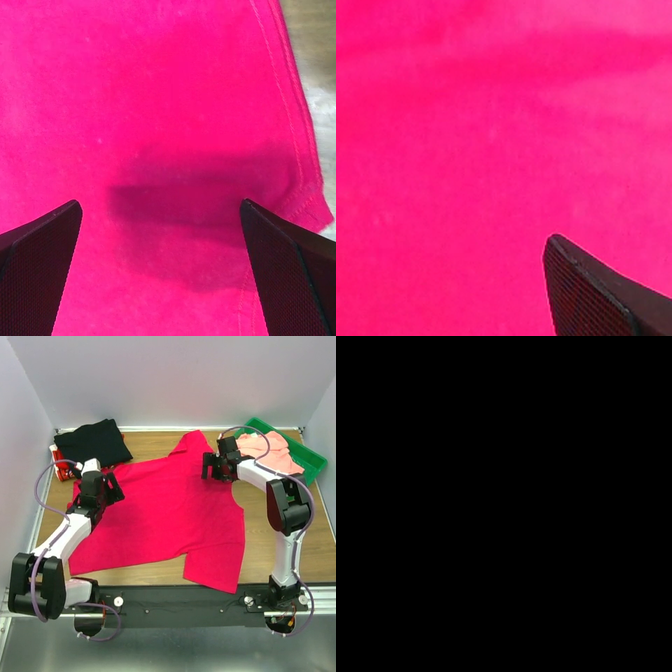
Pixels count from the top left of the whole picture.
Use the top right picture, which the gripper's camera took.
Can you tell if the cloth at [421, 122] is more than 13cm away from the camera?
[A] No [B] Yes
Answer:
B
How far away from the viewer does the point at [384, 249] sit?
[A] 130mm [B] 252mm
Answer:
B
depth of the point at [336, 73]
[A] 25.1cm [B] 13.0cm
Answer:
A
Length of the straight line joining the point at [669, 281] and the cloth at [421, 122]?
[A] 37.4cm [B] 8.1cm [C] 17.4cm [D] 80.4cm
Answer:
C
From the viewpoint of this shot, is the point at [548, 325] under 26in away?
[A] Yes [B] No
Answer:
A
